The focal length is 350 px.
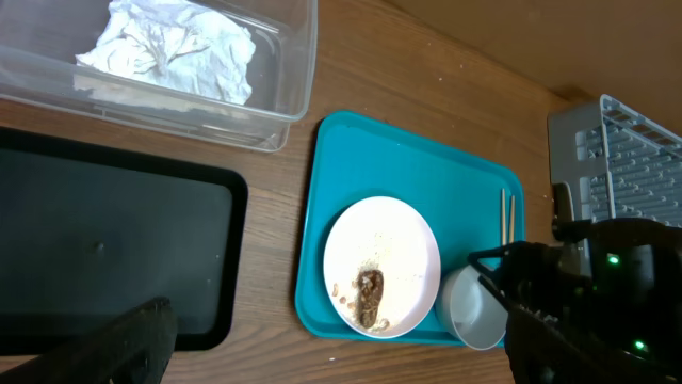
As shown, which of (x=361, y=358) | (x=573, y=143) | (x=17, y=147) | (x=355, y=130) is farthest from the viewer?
(x=573, y=143)

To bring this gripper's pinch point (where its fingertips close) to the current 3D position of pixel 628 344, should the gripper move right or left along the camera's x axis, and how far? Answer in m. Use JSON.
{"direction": "right", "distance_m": 0.255}

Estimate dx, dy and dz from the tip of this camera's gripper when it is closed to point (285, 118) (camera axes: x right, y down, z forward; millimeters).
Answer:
(-57, -109, 257)

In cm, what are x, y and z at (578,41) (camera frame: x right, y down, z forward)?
(42.5, -27.4, 61.7)

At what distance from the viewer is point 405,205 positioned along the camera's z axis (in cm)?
49.5

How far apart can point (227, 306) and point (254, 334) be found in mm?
49

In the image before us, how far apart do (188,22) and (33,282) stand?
0.300 metres

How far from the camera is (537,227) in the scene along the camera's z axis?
659 millimetres

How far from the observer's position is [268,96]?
0.459 meters

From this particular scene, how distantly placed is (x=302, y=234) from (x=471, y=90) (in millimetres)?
434

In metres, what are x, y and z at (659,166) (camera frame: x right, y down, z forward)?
(0.742, -0.061, 0.802)

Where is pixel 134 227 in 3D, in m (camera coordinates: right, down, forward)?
(-0.217, 0.036, 0.360)

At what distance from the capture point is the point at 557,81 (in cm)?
73.7

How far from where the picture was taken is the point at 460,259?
55.5 centimetres

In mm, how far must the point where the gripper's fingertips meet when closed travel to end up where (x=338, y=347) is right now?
378

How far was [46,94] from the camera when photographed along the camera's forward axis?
0.343 m

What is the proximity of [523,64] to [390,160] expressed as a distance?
1.308ft

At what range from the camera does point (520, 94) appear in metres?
0.716

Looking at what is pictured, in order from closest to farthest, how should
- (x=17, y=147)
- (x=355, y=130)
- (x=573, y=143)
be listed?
(x=17, y=147) < (x=355, y=130) < (x=573, y=143)

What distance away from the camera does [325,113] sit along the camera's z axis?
49.6 centimetres

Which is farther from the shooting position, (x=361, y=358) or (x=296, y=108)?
(x=361, y=358)

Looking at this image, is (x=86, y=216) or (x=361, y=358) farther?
(x=361, y=358)

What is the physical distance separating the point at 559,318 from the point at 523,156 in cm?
40.5

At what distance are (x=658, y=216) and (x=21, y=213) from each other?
3.558 ft

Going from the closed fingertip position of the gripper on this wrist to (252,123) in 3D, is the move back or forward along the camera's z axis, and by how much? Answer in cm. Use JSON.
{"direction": "forward", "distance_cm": 27.8}

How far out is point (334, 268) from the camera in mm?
444

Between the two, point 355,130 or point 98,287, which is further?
point 355,130
